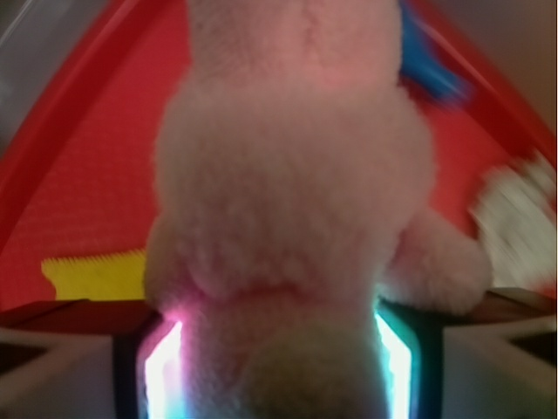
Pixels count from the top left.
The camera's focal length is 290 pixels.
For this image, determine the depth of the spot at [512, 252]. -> Its depth is about 0.17 m.
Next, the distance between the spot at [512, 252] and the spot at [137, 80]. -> Somewhere around 0.25 m.
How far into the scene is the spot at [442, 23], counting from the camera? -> 0.16 m.
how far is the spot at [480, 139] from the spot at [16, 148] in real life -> 0.28 m
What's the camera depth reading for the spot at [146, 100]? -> Roughly 0.16 m.
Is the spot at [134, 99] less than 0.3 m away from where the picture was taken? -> yes
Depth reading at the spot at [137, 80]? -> Roughly 0.16 m.
